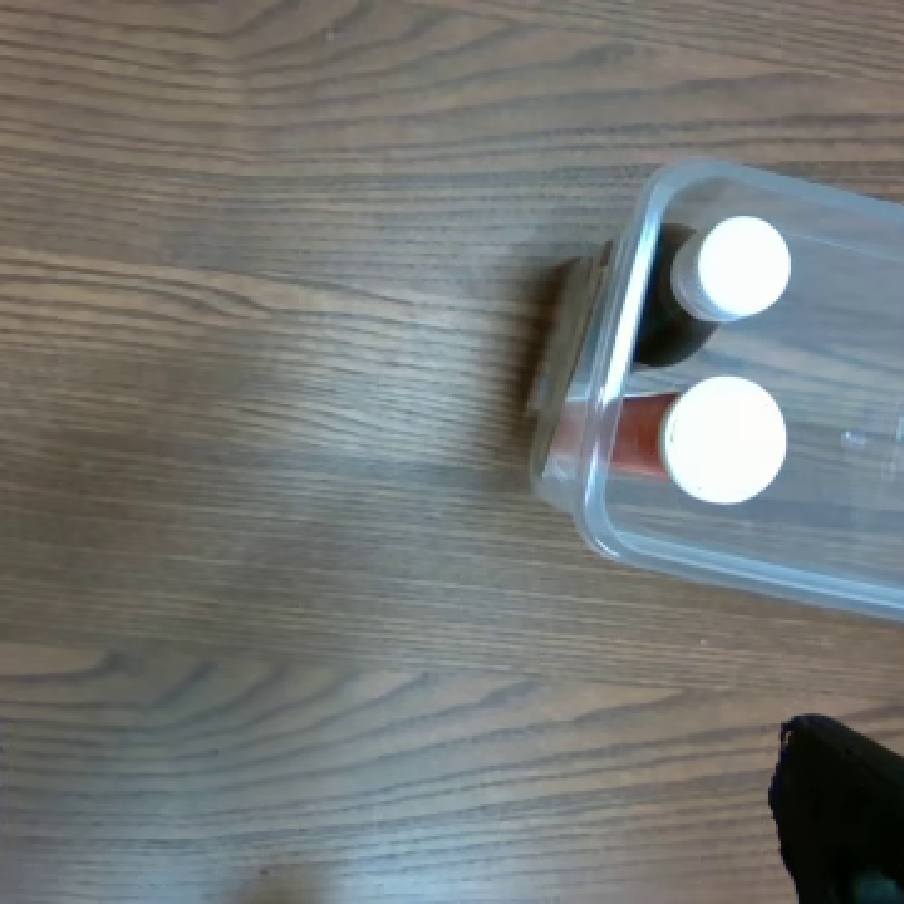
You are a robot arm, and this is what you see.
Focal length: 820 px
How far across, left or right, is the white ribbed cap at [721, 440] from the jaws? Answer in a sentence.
The side-to-side move that centers the gripper on the white ribbed cap at [721, 440] is 0.091 m to the right.
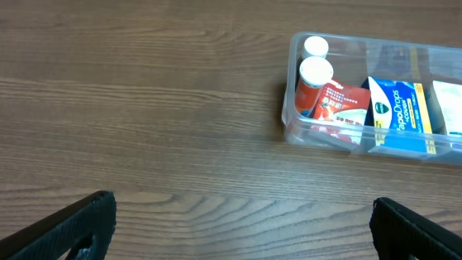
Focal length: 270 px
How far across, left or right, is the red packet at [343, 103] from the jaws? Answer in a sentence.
The side-to-side move that centers the gripper on the red packet at [343, 103] is 0.142 m to the right.
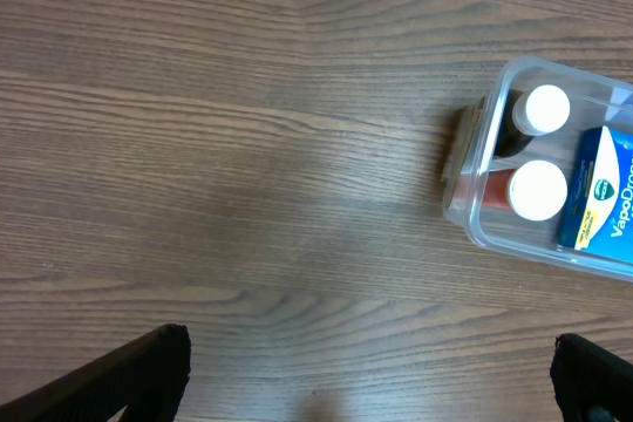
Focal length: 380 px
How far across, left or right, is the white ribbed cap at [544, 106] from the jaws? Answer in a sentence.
The side-to-side move that centers the gripper on the white ribbed cap at [544, 106] is 0.108 m to the right.
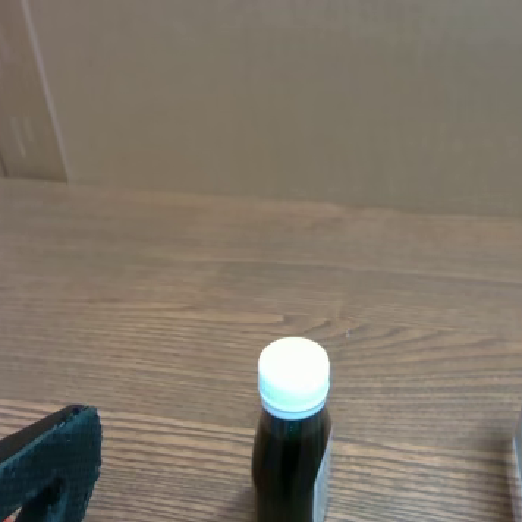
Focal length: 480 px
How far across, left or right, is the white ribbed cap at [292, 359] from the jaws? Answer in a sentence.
The side-to-side move that centers the gripper on the white ribbed cap at [292, 359] is 0.013 m to the left.
